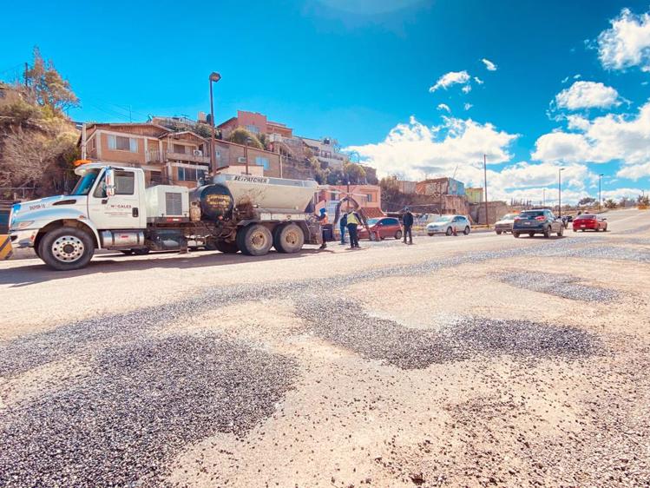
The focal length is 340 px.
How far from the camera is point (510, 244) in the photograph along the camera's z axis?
1421 centimetres

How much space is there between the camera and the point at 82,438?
6.09 ft

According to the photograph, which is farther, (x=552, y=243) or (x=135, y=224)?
(x=552, y=243)

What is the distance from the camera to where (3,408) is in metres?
2.18

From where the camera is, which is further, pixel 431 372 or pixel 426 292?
pixel 426 292

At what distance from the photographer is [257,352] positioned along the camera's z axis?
3.05m

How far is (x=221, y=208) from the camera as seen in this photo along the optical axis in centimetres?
1131

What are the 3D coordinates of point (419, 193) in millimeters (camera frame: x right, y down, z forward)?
(17603, -9460, 62795)

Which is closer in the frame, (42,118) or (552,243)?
(552,243)

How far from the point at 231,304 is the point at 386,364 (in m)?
2.61

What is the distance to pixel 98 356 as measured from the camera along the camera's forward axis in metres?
2.97

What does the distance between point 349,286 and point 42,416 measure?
435cm

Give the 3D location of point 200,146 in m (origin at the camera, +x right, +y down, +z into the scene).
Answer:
(-14.55, -11.36, 39.23)

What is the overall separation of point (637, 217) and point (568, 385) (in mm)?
66002

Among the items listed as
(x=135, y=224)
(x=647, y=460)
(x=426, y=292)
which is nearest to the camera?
(x=647, y=460)

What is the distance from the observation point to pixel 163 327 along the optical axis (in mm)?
3703

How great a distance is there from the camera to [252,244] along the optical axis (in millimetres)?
11596

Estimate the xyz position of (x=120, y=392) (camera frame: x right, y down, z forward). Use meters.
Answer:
(-1.42, 1.03, 2.34)

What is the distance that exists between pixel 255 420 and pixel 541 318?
3689mm

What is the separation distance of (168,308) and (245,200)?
7.90 m

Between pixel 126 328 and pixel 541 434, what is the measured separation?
3.84 metres

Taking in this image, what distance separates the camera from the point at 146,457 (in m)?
1.71

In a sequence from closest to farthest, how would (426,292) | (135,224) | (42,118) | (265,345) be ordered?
(265,345) < (426,292) < (135,224) < (42,118)
